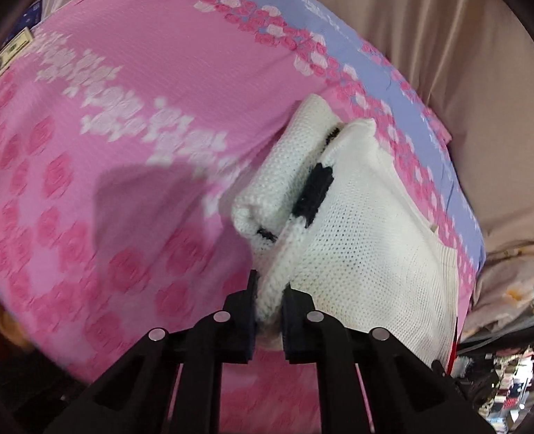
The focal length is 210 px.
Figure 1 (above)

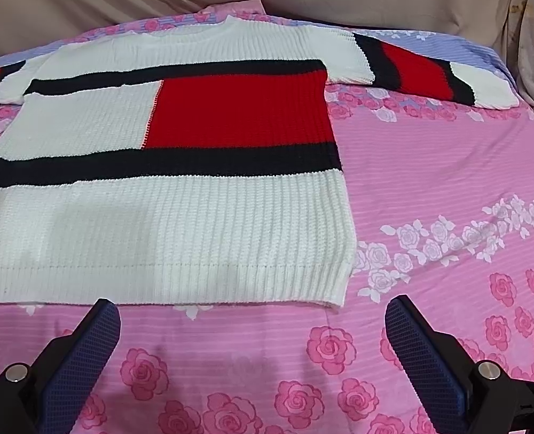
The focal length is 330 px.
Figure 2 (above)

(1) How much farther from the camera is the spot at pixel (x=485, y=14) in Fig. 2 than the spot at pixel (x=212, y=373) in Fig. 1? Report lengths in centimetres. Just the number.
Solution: 50.8
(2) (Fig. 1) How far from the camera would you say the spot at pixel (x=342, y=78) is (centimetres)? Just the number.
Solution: 31.2
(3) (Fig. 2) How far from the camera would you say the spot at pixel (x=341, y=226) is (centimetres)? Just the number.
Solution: 31.6
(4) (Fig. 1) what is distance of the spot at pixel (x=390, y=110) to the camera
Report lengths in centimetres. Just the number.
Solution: 37.5
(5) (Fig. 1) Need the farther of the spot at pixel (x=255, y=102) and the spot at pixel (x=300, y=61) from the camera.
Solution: spot at pixel (x=300, y=61)
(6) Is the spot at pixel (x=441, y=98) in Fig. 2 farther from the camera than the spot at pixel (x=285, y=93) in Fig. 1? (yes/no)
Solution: yes
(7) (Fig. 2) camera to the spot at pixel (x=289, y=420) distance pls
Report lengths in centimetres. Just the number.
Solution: 20.5
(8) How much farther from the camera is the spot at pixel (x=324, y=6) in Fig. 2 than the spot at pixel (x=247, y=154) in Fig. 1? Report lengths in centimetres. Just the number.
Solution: 40.9
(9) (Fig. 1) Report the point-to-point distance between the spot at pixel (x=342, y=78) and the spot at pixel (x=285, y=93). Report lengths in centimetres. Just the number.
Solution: 16.3
